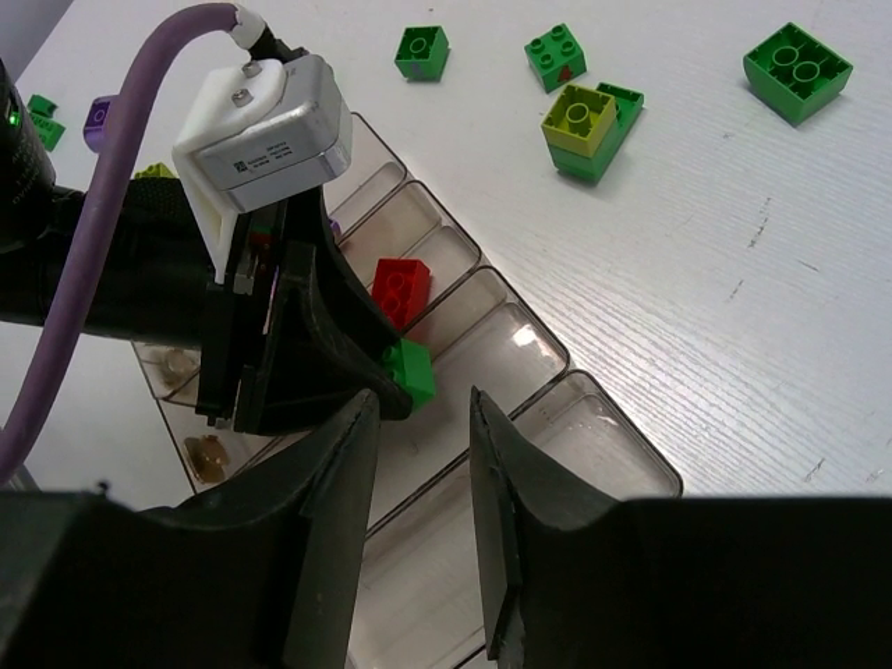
To place a cup beside the small dark green lego at [423, 55] on the side away from the yellow-green brick at [580, 117], should it go left or right of the small dark green lego at [423, 55] in the image? Answer: left
If a scanner moves across this frame left to right, which of the small dark green lego at [423, 55] or the yellow-green brick at [580, 117] gets scanned earlier? Answer: the small dark green lego
